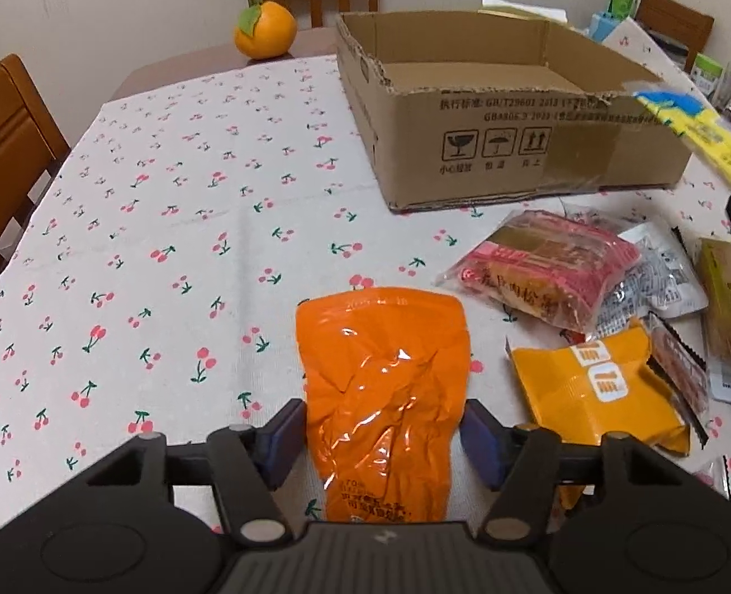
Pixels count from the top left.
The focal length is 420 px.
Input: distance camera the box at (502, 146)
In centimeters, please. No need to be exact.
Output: Estimated at 22 centimeters.
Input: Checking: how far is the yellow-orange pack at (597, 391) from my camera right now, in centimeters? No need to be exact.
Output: Approximately 14 centimeters.
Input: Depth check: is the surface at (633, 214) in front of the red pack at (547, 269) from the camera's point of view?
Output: No.
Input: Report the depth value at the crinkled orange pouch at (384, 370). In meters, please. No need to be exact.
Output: Roughly 0.15 meters from the viewpoint.
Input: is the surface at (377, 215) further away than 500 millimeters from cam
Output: No.
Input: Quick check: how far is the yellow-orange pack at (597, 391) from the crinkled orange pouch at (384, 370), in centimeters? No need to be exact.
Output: That's roughly 8 centimeters.
